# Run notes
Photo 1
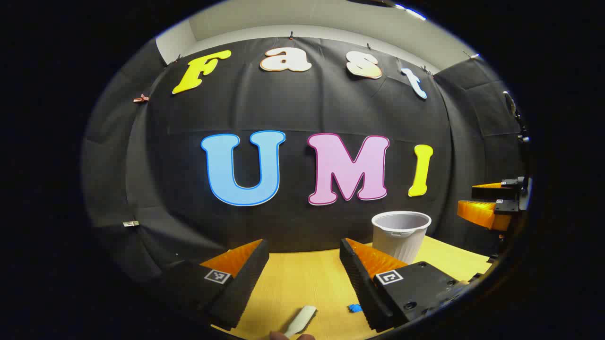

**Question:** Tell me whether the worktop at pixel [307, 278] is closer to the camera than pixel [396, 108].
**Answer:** yes

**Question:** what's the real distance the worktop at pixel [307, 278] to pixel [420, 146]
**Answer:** about 870 millimeters

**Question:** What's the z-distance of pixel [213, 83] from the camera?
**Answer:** about 486 millimeters

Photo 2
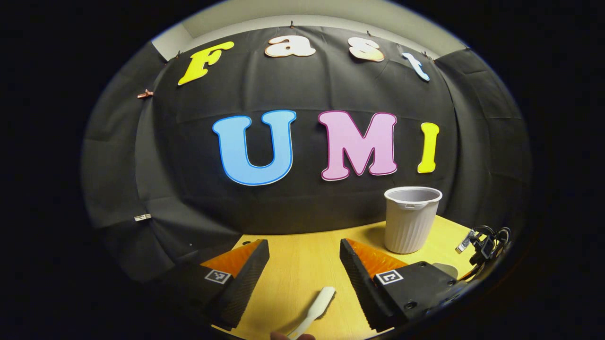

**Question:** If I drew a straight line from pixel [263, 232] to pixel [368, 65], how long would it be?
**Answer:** about 1048 millimeters

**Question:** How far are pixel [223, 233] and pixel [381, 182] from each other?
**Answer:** about 791 millimeters

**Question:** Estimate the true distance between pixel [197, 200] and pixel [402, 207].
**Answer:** about 808 millimeters

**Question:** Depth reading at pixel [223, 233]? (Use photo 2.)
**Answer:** about 612 millimeters

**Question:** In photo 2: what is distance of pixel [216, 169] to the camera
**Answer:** about 544 millimeters

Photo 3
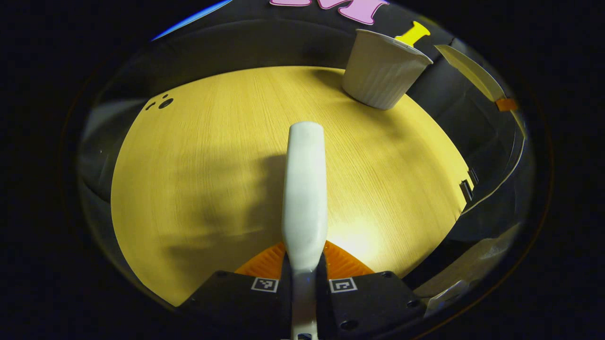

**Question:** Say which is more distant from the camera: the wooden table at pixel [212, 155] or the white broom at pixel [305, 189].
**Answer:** the wooden table

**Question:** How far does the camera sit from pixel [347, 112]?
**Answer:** about 295 millimeters

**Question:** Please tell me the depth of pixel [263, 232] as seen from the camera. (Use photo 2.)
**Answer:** about 629 millimeters

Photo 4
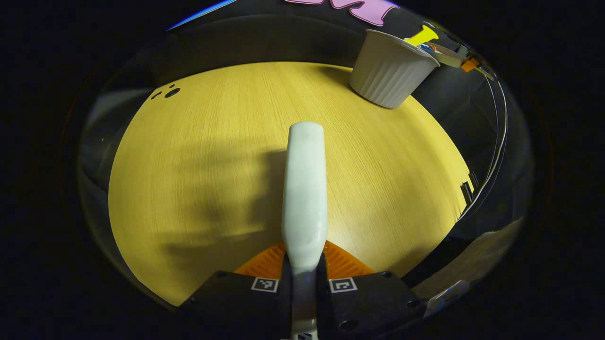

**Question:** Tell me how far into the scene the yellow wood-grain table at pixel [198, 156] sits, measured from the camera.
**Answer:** about 185 millimeters

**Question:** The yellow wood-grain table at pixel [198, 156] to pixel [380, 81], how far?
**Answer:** about 394 millimeters

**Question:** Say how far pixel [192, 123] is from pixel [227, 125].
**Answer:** about 75 millimeters

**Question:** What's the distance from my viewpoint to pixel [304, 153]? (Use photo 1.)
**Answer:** about 554 millimeters

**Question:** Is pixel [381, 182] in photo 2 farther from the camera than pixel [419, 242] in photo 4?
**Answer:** yes

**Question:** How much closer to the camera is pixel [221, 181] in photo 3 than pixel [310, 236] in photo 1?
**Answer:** 400 millimeters

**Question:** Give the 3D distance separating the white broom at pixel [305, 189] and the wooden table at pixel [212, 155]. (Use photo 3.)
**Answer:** about 172 millimeters

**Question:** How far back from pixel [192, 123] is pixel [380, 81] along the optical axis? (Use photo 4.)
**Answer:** about 42 millimeters

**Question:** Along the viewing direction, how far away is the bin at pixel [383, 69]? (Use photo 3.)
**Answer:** about 204 millimeters

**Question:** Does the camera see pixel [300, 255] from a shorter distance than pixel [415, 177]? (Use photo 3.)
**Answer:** yes

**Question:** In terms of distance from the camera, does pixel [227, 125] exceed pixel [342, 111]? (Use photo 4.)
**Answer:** no

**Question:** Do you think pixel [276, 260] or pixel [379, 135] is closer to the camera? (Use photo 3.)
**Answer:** pixel [276, 260]

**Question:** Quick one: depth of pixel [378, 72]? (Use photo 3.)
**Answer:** about 218 millimeters

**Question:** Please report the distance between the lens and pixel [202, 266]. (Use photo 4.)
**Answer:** about 125 millimeters

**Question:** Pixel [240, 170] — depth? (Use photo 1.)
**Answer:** about 527 millimeters

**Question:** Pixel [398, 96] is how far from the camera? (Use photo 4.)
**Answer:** about 264 millimeters

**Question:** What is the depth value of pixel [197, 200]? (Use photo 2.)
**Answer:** about 560 millimeters

